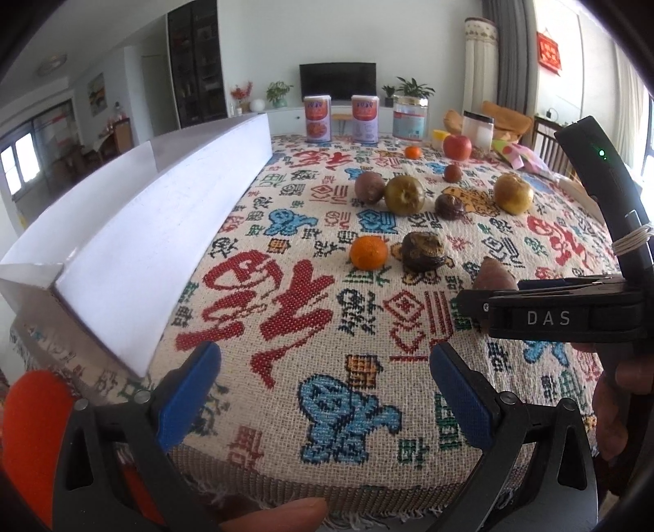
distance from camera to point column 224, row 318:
0.18 m
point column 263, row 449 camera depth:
0.11 m
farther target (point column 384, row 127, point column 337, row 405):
point column 384, row 127
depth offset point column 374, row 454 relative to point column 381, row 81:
-2.13 m
